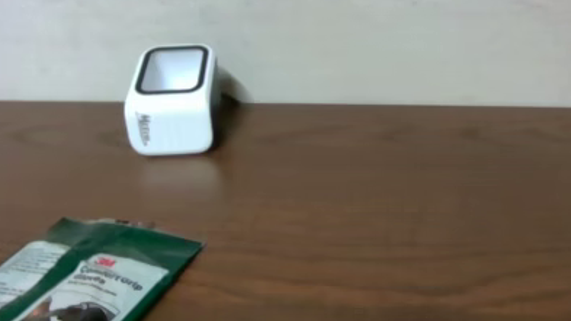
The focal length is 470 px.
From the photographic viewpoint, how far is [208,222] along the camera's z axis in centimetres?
40.6

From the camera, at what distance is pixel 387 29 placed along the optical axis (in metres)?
0.55

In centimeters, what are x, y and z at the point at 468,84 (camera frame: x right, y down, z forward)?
(22.8, -9.4, 56.6)

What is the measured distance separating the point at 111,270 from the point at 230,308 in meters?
0.09

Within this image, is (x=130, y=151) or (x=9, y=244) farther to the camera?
(x=130, y=151)

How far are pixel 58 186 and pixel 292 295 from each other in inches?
10.93

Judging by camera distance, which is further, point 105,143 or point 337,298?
point 105,143

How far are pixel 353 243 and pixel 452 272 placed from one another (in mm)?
79

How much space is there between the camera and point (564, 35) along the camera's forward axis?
1.688ft

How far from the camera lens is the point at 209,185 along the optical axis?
0.46 meters

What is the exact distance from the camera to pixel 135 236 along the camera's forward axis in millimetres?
387

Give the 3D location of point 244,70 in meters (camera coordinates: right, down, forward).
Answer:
(-0.049, -0.114, 0.613)

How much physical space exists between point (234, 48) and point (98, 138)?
19.2 cm

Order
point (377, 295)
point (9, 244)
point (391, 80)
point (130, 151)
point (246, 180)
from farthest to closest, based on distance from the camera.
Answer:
point (391, 80) > point (130, 151) > point (246, 180) > point (9, 244) > point (377, 295)

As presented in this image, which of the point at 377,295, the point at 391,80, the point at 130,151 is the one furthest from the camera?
the point at 391,80

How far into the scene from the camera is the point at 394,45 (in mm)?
560

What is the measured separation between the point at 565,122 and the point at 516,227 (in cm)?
23.5

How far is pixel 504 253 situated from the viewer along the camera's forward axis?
1.113 ft

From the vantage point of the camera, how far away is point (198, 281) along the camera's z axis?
34.5 cm

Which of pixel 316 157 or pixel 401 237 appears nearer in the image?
pixel 401 237

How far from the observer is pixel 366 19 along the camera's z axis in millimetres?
551

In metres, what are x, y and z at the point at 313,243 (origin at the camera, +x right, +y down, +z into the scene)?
(0.023, 0.065, 0.370)

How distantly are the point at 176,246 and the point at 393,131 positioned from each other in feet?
0.92
